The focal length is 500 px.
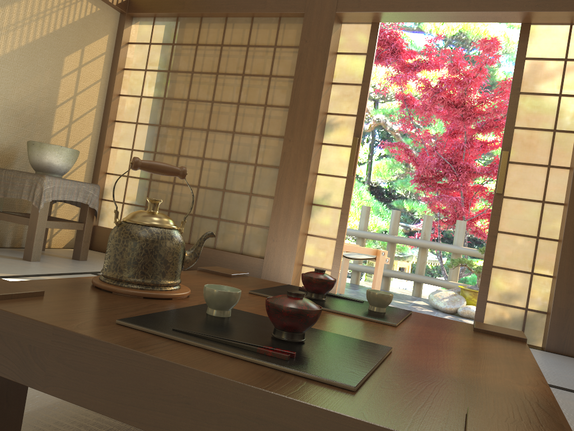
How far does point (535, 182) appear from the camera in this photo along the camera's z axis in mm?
3467

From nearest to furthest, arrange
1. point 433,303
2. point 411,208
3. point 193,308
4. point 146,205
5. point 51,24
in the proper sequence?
1. point 193,308
2. point 51,24
3. point 146,205
4. point 433,303
5. point 411,208

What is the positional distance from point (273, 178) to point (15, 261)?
195 centimetres

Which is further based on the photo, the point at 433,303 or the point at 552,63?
the point at 433,303

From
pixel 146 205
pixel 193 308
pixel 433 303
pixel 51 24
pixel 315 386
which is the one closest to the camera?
pixel 315 386

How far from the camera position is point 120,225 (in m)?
1.10

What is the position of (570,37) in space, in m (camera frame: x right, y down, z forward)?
(1.97, -1.23, 3.45)

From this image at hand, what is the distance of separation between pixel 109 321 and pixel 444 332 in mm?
808

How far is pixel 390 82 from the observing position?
23.5 ft

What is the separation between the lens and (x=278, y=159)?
160 inches

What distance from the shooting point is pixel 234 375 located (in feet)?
2.11

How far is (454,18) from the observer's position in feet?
12.0

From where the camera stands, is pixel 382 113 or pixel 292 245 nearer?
pixel 292 245

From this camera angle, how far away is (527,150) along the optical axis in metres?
3.50

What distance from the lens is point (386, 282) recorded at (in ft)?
20.8

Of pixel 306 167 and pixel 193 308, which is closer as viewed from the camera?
pixel 193 308

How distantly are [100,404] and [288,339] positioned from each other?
1.00 feet

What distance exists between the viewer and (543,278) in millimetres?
3408

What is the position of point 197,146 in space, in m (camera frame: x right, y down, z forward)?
(-0.79, -0.61, 4.36)

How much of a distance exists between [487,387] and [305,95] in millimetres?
3365

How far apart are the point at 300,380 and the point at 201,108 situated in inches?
156

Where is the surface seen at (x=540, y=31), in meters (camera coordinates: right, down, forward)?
(1.80, -1.30, 3.52)

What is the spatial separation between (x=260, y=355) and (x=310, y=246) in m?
3.31
